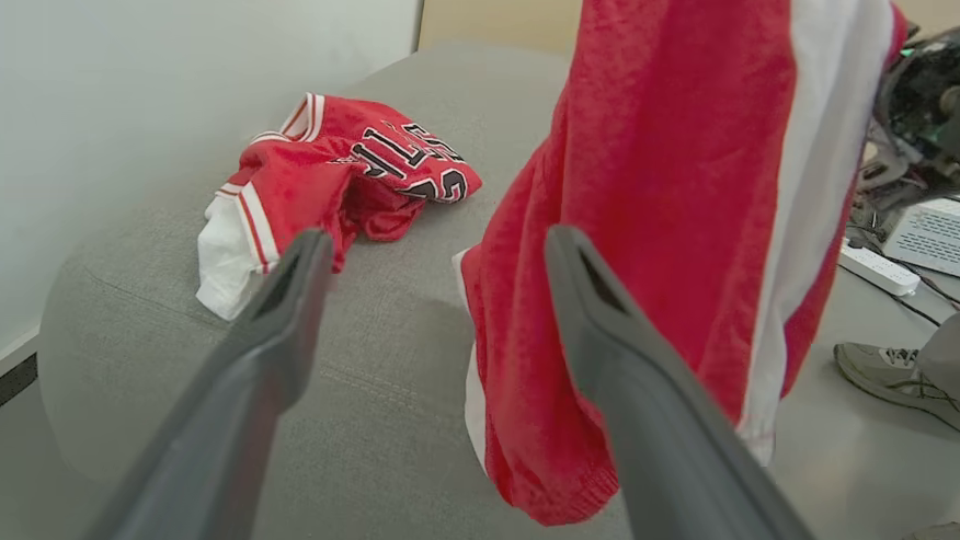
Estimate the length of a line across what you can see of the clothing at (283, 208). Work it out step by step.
Real span ≈ 22.0 cm
Edges: (199, 259), (419, 126)
Span in pixels = √((419 − 199)² + (259 − 126)²) = 257 px
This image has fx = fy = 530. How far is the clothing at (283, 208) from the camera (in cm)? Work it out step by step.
Distance from the camera = focal length × real span / span in pixels = 530 × 22.0 / 257 = 45.4 cm
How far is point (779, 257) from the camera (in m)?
0.181
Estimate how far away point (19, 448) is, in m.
0.625
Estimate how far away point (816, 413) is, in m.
0.865
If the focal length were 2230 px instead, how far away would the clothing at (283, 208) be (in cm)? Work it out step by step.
Distance from the camera = focal length × real span / span in pixels = 2230 × 22.0 / 257 = 190.9 cm
